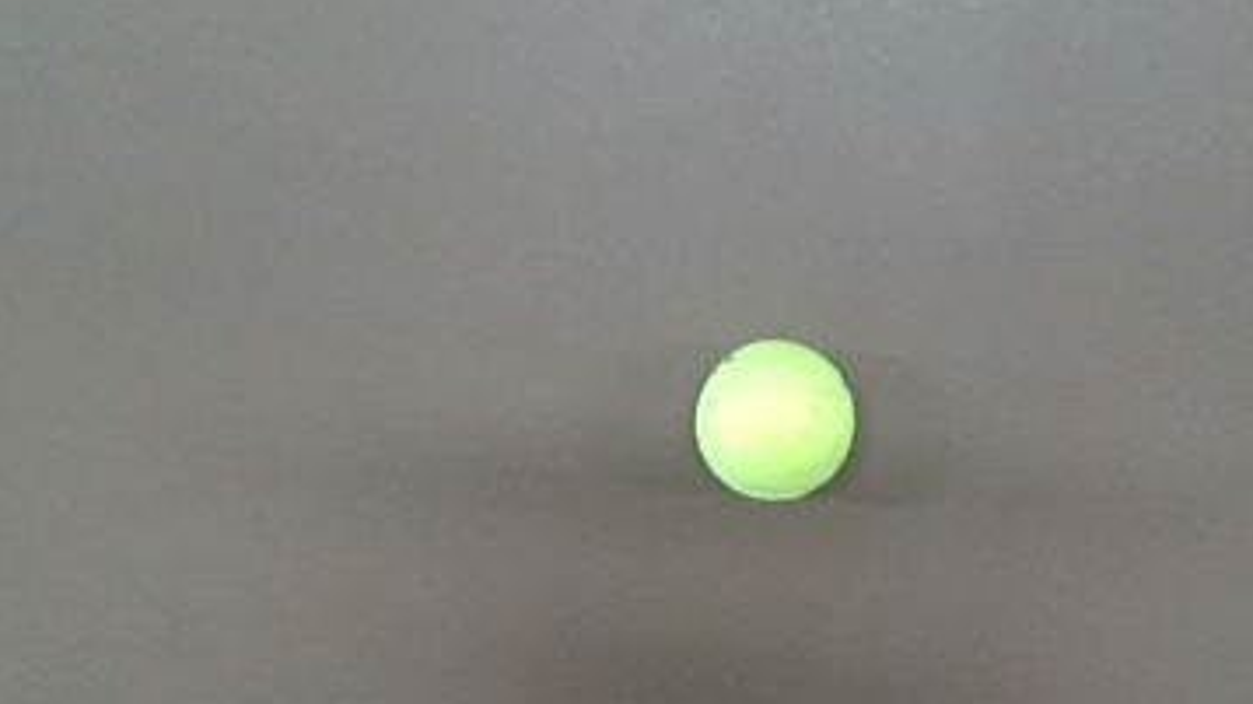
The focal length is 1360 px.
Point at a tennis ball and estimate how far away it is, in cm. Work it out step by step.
Location: (775, 425)
Edge pixels: (694, 422), (855, 422)
Size in pixels = 855 - 694 = 161 px
Real size ≈ 6.5 cm
Depth = focal length × real size / size in pixels = 1360 × 6.5 / 161 = 54.9 cm
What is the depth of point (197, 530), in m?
0.620
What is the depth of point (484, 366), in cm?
59.0
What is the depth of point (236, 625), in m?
0.631
